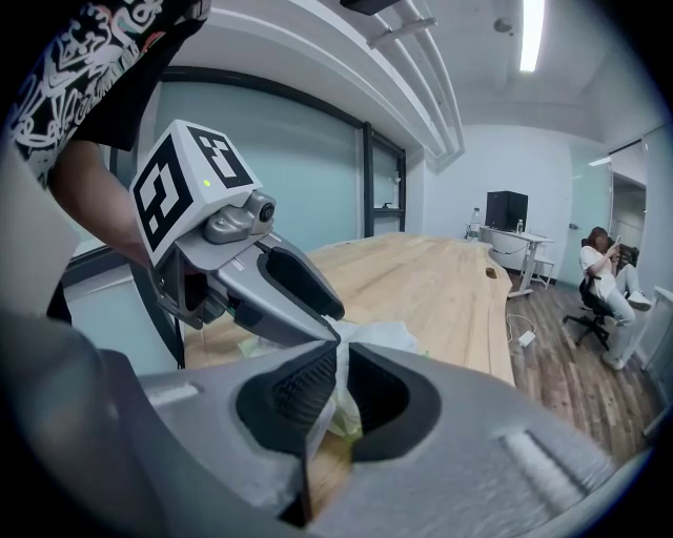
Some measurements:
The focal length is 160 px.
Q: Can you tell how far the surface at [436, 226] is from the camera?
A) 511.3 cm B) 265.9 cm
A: B
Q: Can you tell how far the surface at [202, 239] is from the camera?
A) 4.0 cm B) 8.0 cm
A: B
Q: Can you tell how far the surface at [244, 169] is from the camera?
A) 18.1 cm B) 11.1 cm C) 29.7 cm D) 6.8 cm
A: B
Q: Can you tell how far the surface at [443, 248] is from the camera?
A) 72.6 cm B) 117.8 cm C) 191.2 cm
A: A
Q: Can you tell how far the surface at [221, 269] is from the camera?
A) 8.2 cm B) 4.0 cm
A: A
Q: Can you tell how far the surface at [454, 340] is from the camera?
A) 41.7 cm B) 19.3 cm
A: B
